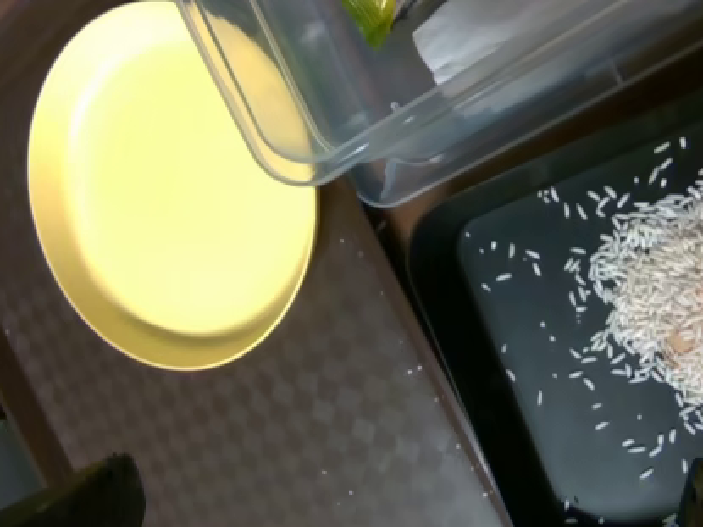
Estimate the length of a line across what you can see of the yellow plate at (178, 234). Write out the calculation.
Real size ≈ 18.6 cm
Edge pixels: (54, 65), (262, 337)
Size in pixels = √((262 − 54)² + (337 − 65)²) = 342 px
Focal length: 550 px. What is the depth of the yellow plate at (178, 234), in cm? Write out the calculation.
Distance from the camera = focal length × real size / size in pixels = 550 × 18.6 / 342 = 29.9 cm
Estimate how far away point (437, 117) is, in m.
0.23
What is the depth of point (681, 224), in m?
0.22
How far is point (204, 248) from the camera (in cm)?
30.0
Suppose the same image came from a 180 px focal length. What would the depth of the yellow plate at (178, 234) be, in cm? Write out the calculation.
Distance from the camera = focal length × real size / size in pixels = 180 × 18.6 / 342 = 9.8 cm
